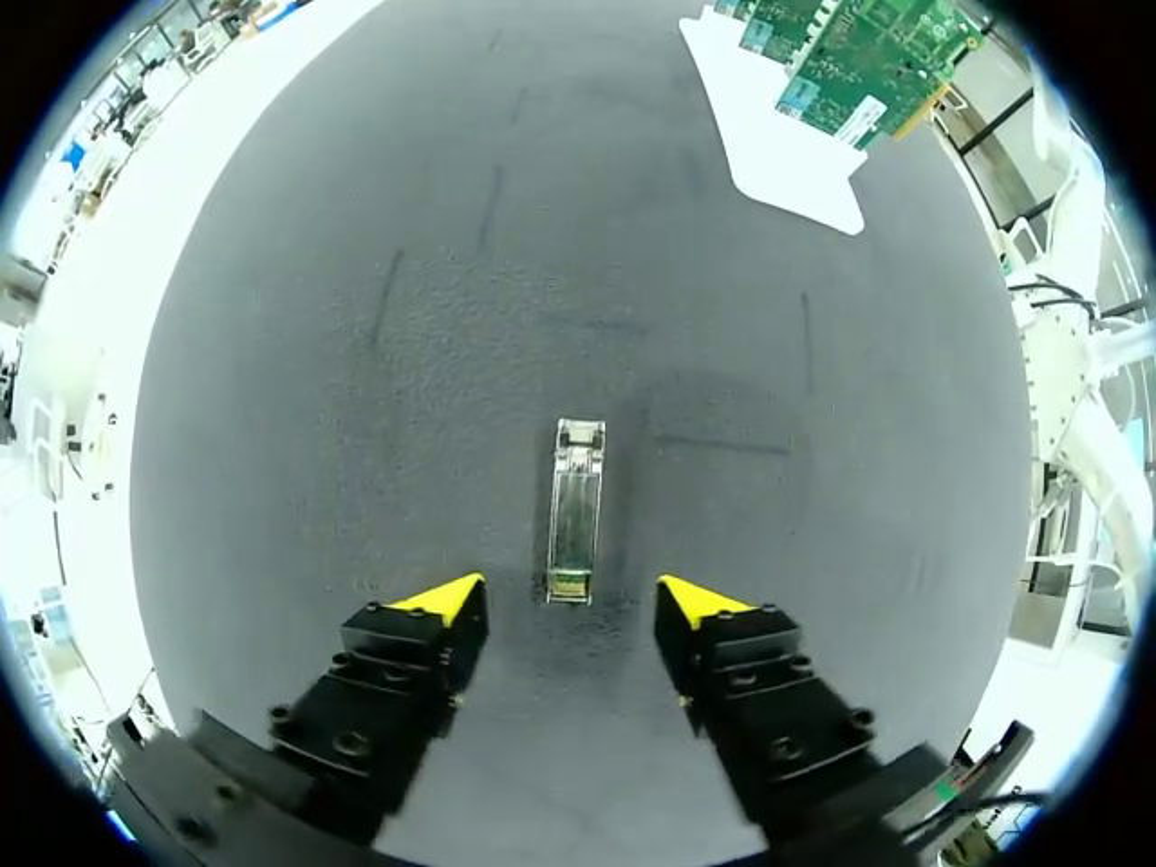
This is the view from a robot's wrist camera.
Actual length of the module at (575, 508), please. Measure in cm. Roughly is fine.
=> Around 6 cm long.
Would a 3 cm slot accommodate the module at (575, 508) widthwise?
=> Yes
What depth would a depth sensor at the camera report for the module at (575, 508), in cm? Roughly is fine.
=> Its depth is about 12 cm.
